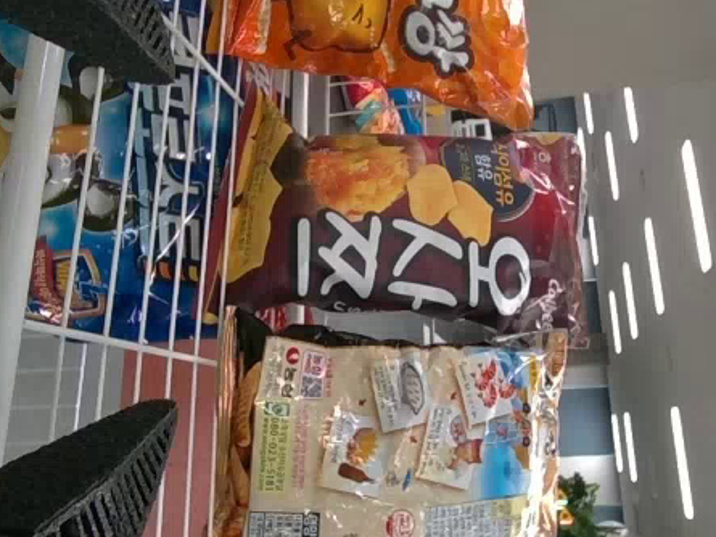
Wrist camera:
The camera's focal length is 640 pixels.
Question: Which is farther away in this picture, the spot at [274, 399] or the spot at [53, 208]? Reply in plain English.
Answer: The spot at [53, 208].

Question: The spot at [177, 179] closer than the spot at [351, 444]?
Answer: No

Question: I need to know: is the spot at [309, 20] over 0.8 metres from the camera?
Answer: No

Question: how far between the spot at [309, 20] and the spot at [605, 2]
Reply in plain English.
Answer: Close to 1.730 metres.

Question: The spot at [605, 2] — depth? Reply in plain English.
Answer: Looks like 1.801 metres.

